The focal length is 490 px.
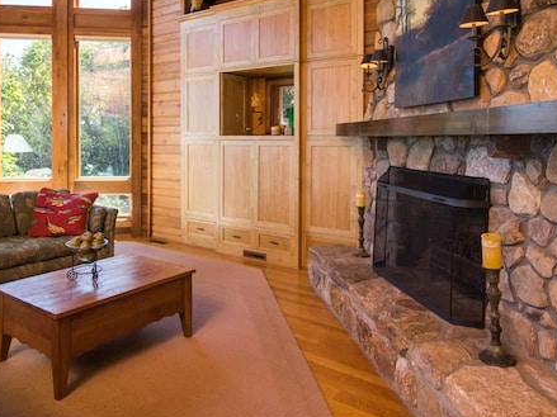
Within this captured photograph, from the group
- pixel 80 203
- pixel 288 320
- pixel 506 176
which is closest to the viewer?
pixel 506 176

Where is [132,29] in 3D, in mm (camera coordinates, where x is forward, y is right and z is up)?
(6442, -1950, 2387)

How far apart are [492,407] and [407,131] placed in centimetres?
163

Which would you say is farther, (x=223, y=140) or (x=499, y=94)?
(x=223, y=140)

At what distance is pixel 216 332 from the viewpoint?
3332 millimetres

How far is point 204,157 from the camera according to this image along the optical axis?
19.2 ft

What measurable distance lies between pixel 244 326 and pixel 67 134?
4253 mm

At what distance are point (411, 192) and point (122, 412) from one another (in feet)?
7.21

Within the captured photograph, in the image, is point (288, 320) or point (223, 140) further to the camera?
point (223, 140)

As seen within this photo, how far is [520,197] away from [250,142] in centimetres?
346

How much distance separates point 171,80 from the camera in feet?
20.6

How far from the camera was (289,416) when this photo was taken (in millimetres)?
2347

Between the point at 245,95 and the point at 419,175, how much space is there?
315 centimetres

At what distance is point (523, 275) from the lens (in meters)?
2.34

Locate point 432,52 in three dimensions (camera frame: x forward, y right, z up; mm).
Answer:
(3181, 966, 987)

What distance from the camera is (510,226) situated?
2414 millimetres

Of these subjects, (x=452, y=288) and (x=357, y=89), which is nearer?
(x=452, y=288)

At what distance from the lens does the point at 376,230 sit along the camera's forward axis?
3.98m

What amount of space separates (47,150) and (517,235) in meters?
5.86

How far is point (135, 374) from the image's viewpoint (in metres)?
2.69

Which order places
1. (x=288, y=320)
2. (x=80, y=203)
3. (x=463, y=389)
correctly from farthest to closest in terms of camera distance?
(x=80, y=203) > (x=288, y=320) > (x=463, y=389)

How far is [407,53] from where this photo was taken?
141 inches

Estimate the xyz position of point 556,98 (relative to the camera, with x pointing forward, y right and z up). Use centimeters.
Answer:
(206, 112, 44)
